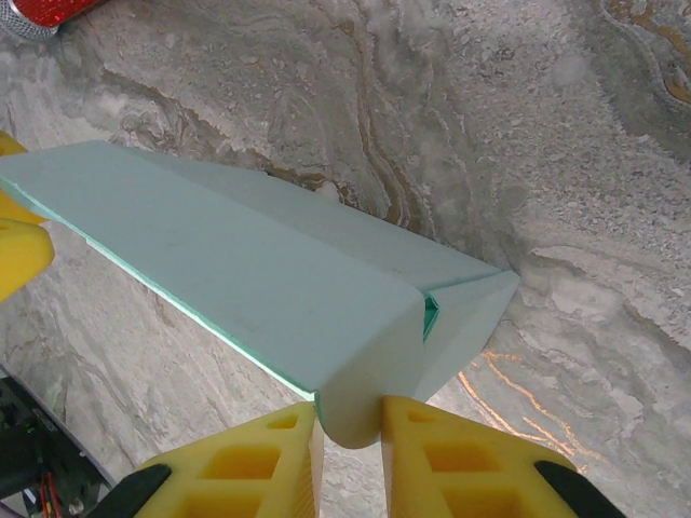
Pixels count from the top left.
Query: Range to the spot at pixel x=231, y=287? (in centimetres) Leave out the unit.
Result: 9.3
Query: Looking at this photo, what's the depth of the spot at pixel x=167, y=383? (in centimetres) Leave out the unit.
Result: 31.8
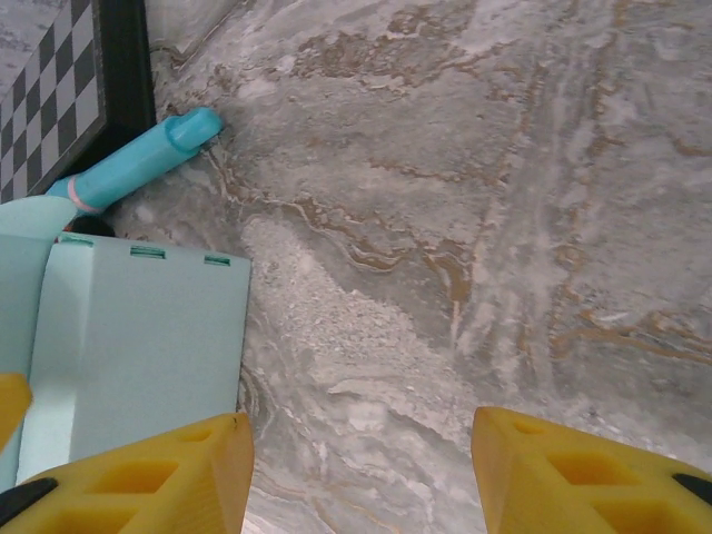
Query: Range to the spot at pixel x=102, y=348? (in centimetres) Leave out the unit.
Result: 20.9
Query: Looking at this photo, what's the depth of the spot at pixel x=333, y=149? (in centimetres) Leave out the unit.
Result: 25.4
